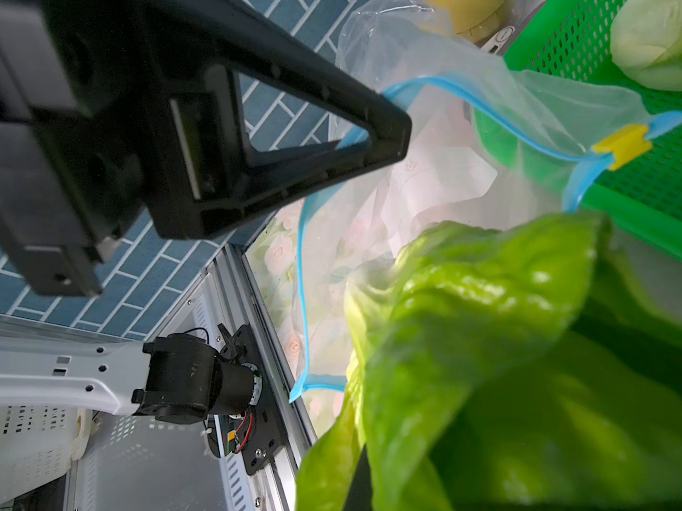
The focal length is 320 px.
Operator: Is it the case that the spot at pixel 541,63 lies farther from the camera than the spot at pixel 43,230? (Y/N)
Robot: Y
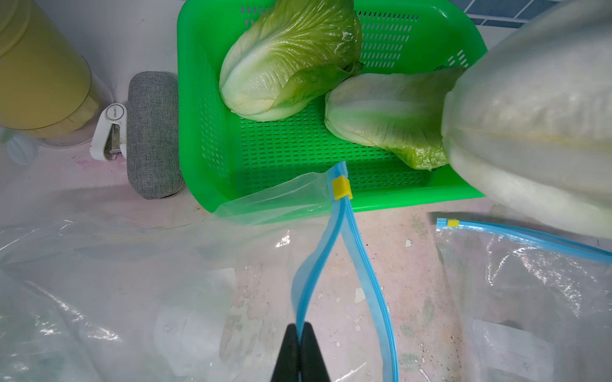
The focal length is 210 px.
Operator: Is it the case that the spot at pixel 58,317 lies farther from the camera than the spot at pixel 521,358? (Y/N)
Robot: N
